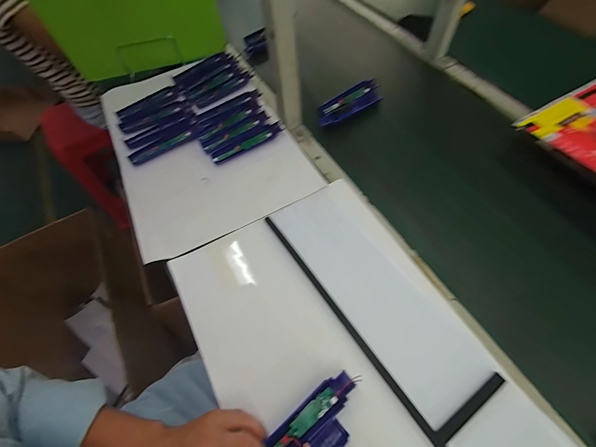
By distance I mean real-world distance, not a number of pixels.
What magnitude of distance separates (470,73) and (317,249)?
0.620 m

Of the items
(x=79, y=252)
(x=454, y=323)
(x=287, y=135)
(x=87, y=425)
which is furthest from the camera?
(x=79, y=252)

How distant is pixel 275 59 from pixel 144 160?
359 mm

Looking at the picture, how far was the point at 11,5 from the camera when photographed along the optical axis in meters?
0.799

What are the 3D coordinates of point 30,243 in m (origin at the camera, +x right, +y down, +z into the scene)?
(-0.850, 0.064, 0.887)

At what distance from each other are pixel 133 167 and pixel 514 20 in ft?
3.624

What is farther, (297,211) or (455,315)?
(297,211)

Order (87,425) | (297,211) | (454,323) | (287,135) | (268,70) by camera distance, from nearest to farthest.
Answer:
1. (87,425)
2. (454,323)
3. (297,211)
4. (287,135)
5. (268,70)

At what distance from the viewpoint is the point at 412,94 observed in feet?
2.324

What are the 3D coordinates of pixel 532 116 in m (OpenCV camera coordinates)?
(0.460, -0.210, 0.546)

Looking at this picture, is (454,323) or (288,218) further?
(288,218)

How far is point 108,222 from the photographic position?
3.085 ft

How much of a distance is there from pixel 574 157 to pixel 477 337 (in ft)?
1.215

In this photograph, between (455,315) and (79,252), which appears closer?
(455,315)

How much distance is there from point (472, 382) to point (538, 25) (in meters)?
0.965

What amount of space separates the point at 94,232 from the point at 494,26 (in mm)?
1434

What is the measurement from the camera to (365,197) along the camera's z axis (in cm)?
55.6

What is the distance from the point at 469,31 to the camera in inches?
34.17

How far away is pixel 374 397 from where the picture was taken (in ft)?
1.431

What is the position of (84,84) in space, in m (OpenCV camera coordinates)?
(-0.757, -0.491, 0.986)

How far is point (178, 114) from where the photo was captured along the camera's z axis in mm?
679

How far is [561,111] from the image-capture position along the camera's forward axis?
0.550 m

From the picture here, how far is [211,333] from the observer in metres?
0.470
